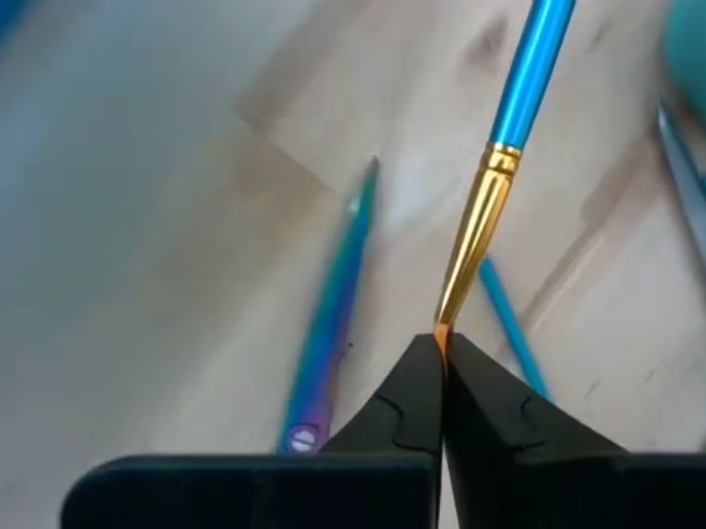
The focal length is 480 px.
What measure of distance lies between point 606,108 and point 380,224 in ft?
0.28

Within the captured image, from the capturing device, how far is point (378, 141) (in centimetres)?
14.8

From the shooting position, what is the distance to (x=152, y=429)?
0.511ft

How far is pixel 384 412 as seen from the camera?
68mm

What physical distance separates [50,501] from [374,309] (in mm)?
118

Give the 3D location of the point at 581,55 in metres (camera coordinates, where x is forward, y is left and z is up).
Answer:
(0.150, -0.075, 0.069)

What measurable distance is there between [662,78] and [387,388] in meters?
0.15

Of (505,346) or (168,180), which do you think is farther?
(505,346)

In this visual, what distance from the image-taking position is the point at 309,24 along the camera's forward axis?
0.14 m

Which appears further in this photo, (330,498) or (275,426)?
(275,426)

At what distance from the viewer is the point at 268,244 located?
15.0cm

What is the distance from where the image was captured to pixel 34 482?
15.5 cm

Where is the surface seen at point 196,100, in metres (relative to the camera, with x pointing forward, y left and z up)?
(0.140, 0.044, 0.047)

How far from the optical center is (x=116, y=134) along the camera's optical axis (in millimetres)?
139

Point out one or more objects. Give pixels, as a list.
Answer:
- blue brush (524,80)

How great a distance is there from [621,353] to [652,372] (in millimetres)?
17

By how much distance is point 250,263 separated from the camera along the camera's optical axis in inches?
5.90

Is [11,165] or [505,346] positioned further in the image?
[505,346]
